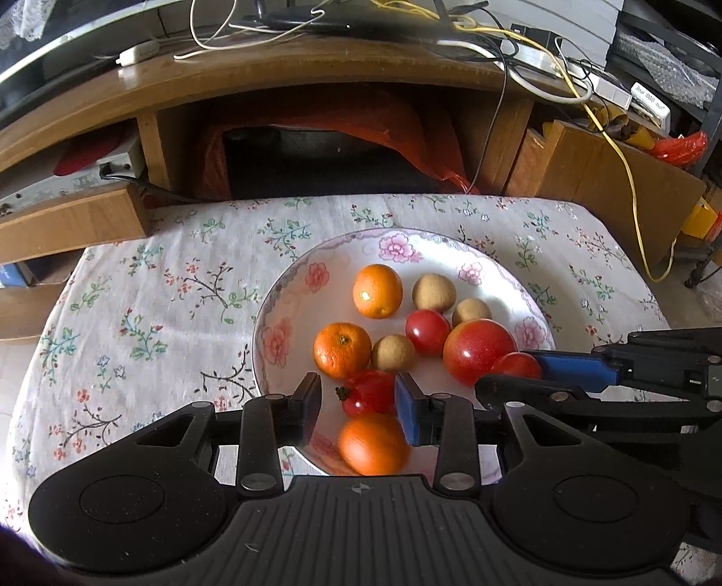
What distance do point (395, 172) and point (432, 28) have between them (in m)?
0.201

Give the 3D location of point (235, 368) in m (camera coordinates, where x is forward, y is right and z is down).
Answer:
(0.197, -0.077, 0.040)

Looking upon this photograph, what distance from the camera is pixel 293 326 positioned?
0.201 metres

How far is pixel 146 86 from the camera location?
0.582ft

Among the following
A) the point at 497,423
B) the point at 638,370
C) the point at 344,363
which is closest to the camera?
the point at 497,423

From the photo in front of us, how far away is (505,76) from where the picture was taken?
24.9 cm

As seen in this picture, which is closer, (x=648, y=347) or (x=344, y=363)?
(x=648, y=347)

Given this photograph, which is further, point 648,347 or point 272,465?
point 648,347

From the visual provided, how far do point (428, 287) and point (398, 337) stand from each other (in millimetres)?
43

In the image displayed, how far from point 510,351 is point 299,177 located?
0.961 ft

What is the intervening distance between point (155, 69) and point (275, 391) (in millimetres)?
320

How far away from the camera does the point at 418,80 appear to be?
25.0 cm

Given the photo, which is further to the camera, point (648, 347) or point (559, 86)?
point (559, 86)

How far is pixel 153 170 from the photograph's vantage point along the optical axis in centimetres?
26.2

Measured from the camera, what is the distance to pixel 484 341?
172 millimetres

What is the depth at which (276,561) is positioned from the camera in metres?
0.041

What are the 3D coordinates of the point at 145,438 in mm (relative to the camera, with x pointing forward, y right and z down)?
(71, -57, 35)

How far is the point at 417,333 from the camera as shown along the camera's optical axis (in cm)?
19.4

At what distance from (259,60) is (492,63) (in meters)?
0.229

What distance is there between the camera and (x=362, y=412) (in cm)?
15.6

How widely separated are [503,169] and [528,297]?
28.2cm

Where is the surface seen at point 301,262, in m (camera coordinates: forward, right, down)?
(0.213, -0.037, -0.027)

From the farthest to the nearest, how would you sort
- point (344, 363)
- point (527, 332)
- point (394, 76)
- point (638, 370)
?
point (394, 76) → point (527, 332) → point (344, 363) → point (638, 370)
